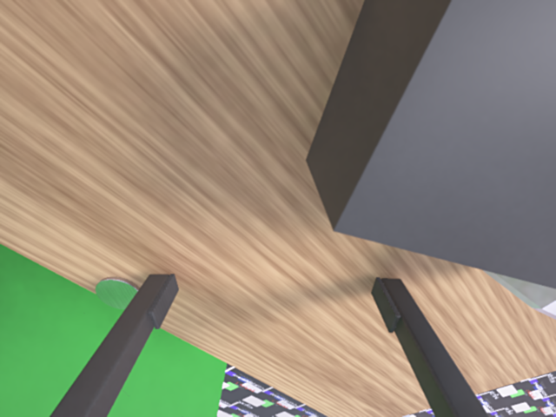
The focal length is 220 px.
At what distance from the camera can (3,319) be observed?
9.03 inches

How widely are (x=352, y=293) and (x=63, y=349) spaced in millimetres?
337

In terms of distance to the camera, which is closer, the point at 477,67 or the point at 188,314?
the point at 477,67

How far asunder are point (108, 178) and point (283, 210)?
0.217 ft

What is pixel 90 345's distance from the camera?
268mm

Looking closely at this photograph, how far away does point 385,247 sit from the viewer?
0.312 feet

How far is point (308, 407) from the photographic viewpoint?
1.60 metres

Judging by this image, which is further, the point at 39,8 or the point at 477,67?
the point at 39,8

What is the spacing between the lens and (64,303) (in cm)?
27.3

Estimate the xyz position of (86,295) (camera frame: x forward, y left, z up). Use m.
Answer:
(0.295, 0.260, -0.118)

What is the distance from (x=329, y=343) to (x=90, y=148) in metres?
0.15

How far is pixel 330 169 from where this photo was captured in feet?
0.16

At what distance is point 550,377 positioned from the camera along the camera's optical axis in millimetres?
1385

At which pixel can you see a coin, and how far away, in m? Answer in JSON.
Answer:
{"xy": [116, 291], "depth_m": 0.106}

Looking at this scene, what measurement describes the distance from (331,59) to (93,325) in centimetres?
38.8

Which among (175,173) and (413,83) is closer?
(413,83)

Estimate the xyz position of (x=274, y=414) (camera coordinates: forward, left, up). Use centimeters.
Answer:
(165.9, 3.0, -157.5)

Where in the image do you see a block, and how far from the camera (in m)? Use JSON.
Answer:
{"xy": [446, 134], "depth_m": 0.030}

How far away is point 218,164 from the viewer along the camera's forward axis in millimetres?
77
